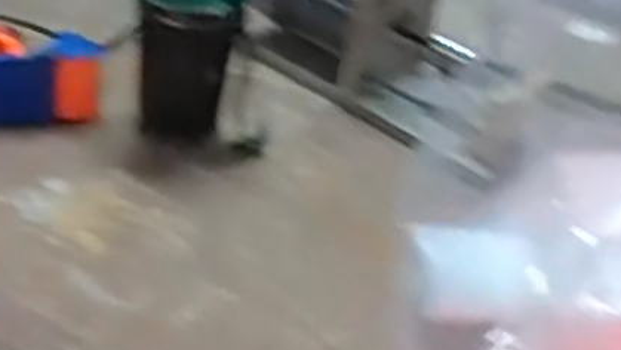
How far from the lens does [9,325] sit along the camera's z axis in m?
0.605

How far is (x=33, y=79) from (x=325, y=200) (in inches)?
9.55

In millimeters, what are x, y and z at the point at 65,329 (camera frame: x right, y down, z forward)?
(-151, 95, 616)

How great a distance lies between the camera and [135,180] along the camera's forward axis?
0.747 m

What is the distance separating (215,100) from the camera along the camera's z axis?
2.576ft

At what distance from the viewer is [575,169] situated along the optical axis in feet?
2.337

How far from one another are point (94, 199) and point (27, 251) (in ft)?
0.235

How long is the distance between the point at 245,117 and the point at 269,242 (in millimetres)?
126

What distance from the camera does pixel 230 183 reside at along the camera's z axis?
2.534ft

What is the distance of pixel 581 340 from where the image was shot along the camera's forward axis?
0.545 m

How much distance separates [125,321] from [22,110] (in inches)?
8.68

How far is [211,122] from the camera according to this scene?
79.4 centimetres

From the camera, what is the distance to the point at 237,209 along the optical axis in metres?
0.753

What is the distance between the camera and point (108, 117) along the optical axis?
788mm

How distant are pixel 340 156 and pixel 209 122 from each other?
0.349 ft

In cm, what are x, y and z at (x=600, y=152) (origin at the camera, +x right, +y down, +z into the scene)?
(20.0, -1.7, 72.5)

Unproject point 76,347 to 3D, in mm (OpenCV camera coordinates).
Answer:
(-141, 104, 606)
